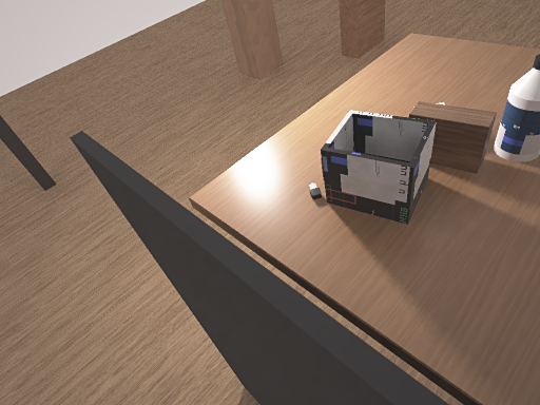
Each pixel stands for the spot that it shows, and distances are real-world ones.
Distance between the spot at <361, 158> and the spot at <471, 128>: 7.6 inches
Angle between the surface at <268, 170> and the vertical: 90 degrees
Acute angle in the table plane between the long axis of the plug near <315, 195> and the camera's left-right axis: 80 degrees
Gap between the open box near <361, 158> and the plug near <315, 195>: 0.5 inches
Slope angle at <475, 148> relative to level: 90 degrees
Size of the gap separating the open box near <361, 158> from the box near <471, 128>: 1.5 inches
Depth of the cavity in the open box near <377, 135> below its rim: 4.2 inches
